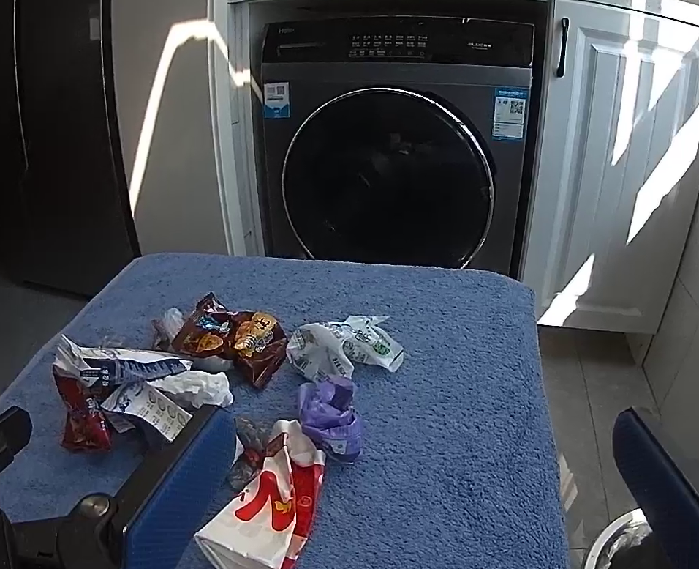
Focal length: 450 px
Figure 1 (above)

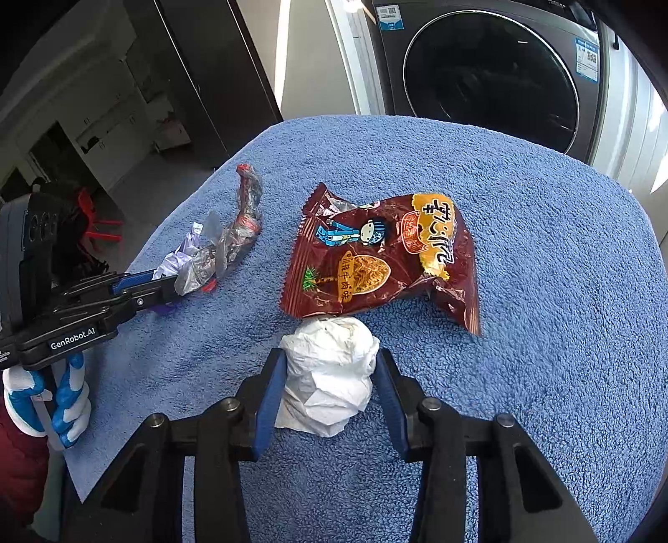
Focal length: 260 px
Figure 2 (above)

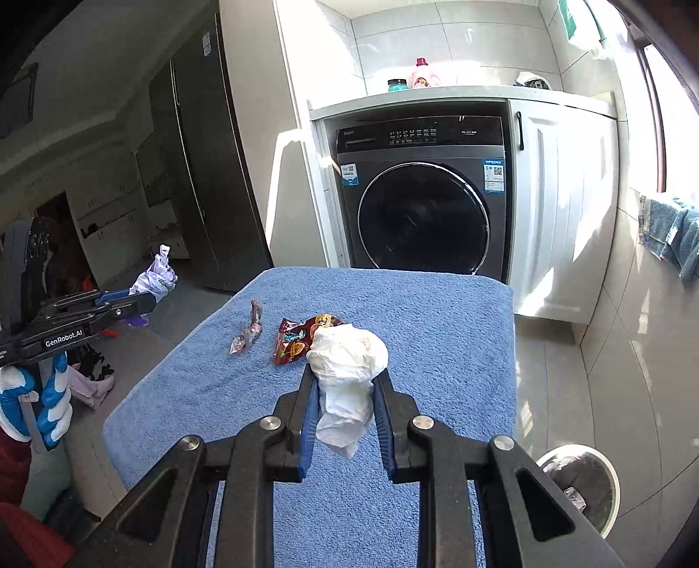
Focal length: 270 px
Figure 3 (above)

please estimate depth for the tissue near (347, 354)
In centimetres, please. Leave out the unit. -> 10.6
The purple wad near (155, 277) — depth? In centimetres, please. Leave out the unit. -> 19.7
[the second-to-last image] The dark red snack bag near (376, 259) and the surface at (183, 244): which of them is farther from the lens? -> surface at (183, 244)
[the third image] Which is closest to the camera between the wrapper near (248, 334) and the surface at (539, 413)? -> wrapper near (248, 334)
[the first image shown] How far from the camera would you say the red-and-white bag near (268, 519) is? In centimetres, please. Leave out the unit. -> 28.3
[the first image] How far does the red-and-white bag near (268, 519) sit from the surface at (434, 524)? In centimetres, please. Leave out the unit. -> 11.9
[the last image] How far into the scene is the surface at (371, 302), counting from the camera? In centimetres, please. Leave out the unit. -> 49.6
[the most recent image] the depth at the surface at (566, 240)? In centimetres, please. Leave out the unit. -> 66.0
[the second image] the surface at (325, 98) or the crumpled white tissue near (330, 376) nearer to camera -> crumpled white tissue near (330, 376)
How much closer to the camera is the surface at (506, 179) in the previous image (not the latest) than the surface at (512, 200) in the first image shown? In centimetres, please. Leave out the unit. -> 73.1
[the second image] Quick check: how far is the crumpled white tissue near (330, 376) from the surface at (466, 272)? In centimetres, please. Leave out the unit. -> 8.6
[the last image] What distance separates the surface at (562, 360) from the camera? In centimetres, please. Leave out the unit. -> 79.0
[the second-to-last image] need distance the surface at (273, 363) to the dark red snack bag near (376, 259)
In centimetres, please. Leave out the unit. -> 6.5
